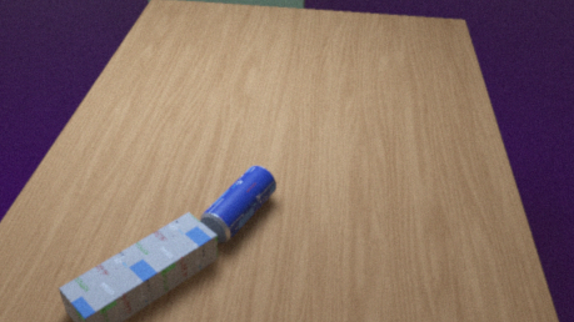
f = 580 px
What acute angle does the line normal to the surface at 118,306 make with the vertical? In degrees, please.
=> About 89°
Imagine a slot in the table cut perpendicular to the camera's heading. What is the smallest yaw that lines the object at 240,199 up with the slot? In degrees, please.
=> About 60°
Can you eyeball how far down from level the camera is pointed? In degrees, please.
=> About 38°
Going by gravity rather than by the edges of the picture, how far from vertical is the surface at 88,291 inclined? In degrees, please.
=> About 90°
